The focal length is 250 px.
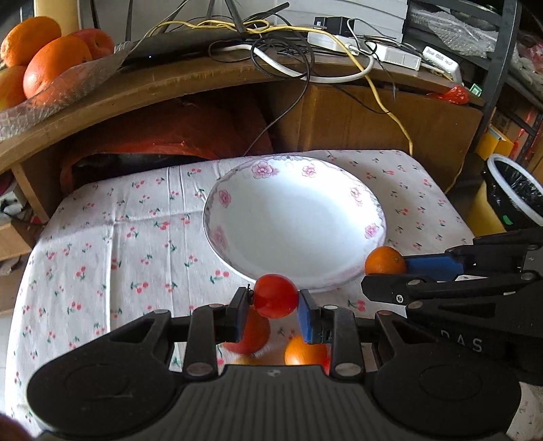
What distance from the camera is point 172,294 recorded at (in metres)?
0.215

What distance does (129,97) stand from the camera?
0.647ft

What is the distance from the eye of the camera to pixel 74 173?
0.923ft

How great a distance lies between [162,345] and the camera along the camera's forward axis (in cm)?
7.2

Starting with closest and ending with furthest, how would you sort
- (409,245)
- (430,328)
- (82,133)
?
1. (430,328)
2. (409,245)
3. (82,133)

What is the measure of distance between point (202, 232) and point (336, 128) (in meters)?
0.239

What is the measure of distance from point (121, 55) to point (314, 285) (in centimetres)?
32.3

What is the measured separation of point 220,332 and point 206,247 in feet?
0.522

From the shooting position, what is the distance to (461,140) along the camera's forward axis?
0.414 m

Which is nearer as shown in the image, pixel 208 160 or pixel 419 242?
pixel 419 242

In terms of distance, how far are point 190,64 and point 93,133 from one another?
189 mm

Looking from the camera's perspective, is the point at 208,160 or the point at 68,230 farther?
the point at 208,160

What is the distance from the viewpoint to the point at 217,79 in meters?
0.228

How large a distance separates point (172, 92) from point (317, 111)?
192mm

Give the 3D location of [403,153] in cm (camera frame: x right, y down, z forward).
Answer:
(22.0, -13.7, 37.1)

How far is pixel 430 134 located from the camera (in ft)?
1.259

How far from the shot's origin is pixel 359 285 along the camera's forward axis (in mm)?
231

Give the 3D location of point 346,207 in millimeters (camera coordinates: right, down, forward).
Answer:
(85, -31, 282)

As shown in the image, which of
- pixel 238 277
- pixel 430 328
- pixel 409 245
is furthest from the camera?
pixel 409 245

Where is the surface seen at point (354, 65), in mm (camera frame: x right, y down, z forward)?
(111, -228, 273)

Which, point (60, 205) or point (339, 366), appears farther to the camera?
point (60, 205)

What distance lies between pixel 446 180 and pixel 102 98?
671 millimetres

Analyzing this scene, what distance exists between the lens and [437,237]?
0.885ft
